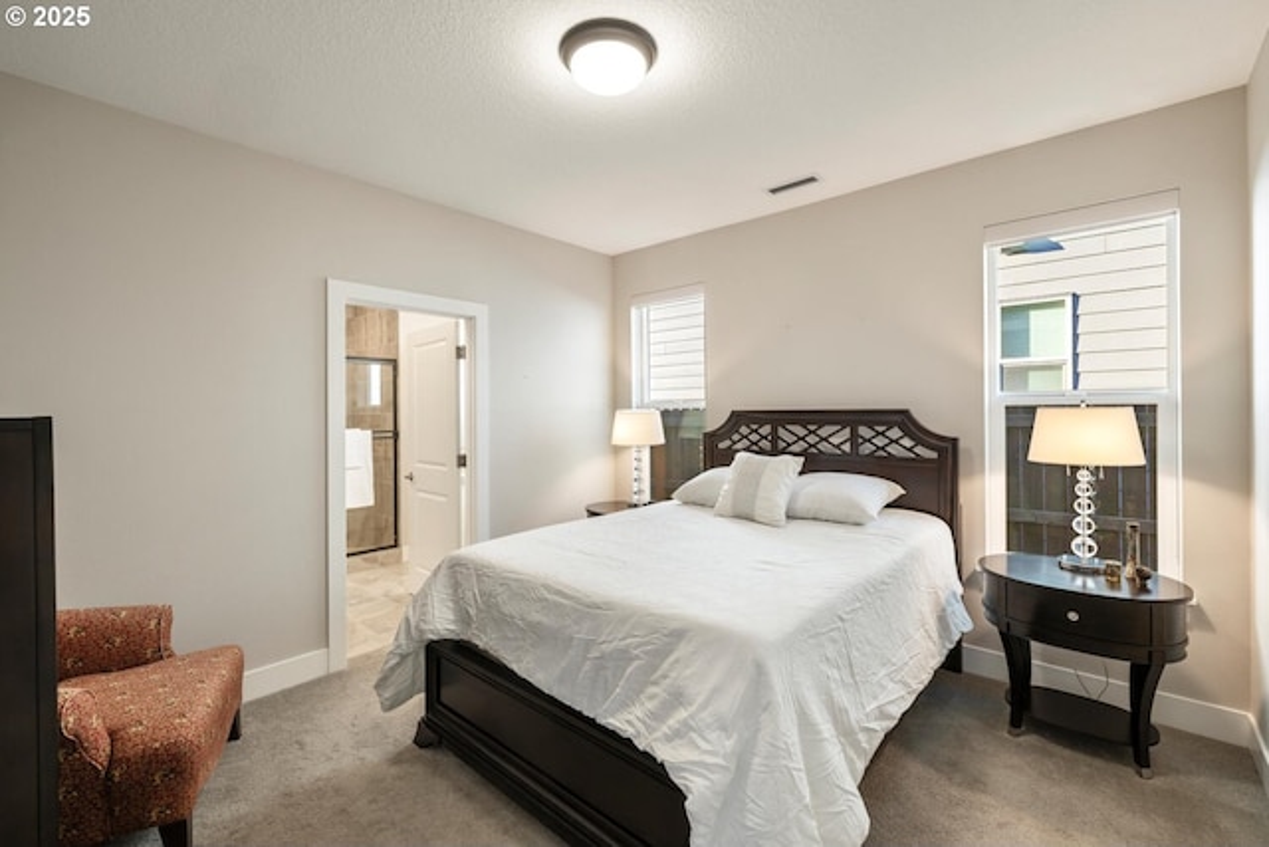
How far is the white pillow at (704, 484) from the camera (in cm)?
336.1
